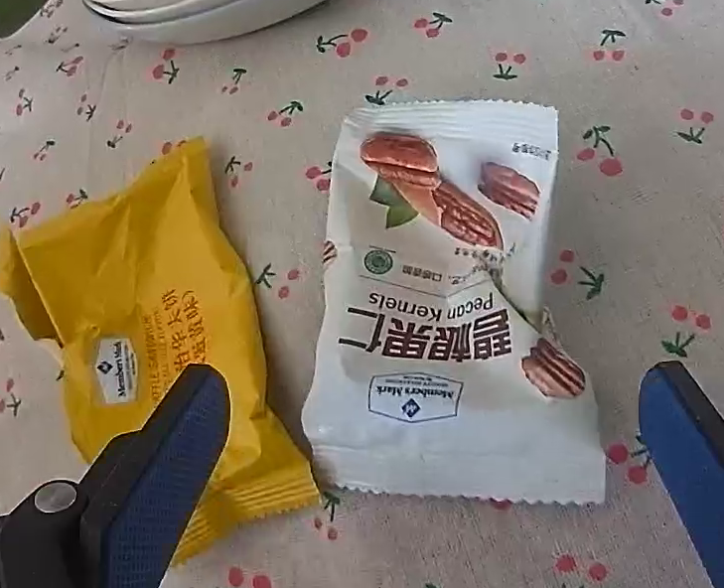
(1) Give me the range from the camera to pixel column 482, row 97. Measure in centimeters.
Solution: 17.5 cm.
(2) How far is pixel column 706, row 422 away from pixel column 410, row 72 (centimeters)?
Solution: 14.3 cm.
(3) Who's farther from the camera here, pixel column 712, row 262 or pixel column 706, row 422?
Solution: Pixel column 712, row 262.
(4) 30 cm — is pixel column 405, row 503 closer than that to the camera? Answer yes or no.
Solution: Yes.
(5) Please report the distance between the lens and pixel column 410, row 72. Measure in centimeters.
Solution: 18.6 cm.
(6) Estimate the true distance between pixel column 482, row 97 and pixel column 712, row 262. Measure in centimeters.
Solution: 8.4 cm.
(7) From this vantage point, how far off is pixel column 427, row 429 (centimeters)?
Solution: 12.4 cm.
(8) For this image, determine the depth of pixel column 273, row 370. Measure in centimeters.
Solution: 16.2 cm.
